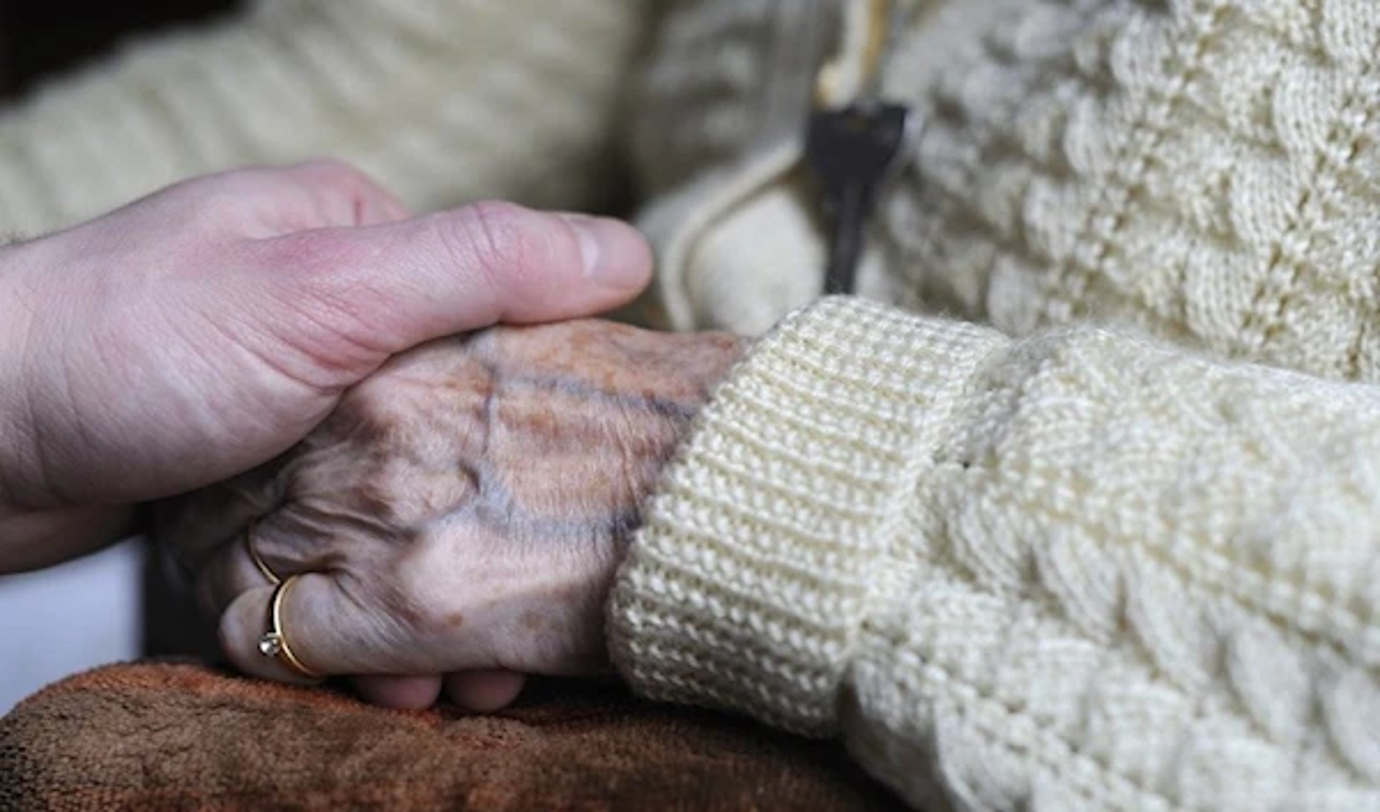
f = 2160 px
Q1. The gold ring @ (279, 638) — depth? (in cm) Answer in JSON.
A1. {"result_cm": 46.5}

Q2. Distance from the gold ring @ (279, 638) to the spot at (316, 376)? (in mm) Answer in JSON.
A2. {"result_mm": 57}

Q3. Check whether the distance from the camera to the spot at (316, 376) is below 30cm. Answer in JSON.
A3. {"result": false}

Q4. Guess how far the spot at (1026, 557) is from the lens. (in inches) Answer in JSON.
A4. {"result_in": 15.9}

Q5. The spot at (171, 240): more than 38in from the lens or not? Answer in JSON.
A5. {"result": false}

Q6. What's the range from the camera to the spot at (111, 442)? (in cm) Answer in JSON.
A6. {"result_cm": 46.4}

